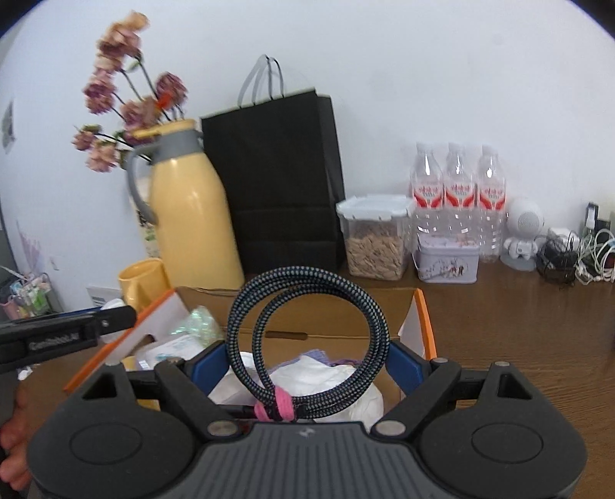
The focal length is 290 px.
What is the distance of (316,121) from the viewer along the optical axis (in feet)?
1.317

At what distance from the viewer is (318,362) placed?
9.86 inches

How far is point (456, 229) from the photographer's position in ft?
1.531

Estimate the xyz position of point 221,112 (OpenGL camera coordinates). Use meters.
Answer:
(-0.163, 0.311, -0.460)

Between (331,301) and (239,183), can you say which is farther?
(239,183)

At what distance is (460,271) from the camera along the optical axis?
423 mm

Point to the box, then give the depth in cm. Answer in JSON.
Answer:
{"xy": [427, 323], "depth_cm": 24.1}

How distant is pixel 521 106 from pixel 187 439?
2.110 feet

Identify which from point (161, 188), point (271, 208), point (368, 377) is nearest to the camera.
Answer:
point (368, 377)

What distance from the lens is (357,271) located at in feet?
1.611

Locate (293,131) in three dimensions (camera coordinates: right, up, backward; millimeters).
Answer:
(-25, 239, -425)

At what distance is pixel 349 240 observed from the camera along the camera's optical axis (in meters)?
0.468

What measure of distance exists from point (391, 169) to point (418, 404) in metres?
0.525

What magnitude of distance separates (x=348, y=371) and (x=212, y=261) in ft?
1.011

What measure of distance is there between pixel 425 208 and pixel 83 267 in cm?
136.1

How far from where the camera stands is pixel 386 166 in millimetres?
511

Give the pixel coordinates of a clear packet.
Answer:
[196, 323]

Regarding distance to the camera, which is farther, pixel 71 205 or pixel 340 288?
pixel 71 205

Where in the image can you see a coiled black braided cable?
(308,334)

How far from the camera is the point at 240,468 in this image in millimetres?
43
